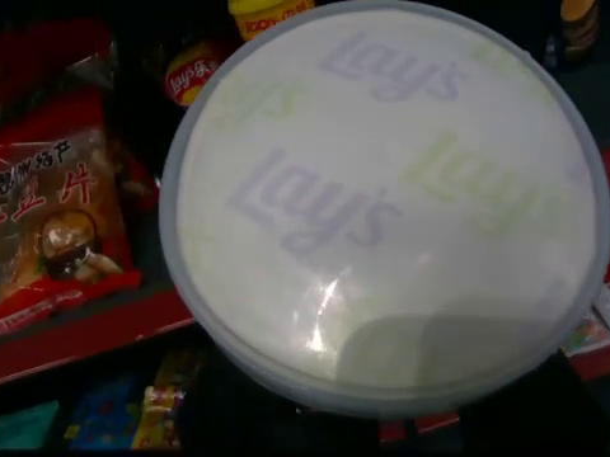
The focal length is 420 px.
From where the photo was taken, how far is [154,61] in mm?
550

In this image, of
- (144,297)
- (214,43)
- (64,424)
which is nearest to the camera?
(144,297)

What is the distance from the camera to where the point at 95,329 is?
0.44 m

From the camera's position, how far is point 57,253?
454mm

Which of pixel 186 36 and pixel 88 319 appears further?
pixel 186 36

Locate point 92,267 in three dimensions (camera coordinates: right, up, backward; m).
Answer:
(-0.219, -0.040, -0.444)

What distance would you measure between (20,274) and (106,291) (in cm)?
10.1

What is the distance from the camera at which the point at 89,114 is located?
53.9 cm

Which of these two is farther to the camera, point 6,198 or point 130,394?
point 130,394

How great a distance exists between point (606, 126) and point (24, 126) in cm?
65.5

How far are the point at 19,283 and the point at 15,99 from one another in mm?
273

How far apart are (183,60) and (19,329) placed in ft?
1.16

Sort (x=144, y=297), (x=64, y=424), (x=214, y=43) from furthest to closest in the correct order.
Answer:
(x=64, y=424), (x=214, y=43), (x=144, y=297)

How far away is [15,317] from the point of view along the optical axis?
45.4cm

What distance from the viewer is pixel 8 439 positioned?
2.736ft

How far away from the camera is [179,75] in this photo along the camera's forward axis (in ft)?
1.71

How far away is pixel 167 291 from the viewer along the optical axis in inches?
16.59

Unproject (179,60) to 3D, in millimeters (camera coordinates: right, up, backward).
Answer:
(-153, 208, -526)

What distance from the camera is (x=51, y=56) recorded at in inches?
22.41

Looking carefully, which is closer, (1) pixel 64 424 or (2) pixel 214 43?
(2) pixel 214 43

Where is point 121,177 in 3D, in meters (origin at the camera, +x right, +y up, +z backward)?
(-0.239, 0.067, -0.561)

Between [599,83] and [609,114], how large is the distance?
2.80 inches

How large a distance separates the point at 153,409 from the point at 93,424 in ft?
0.40
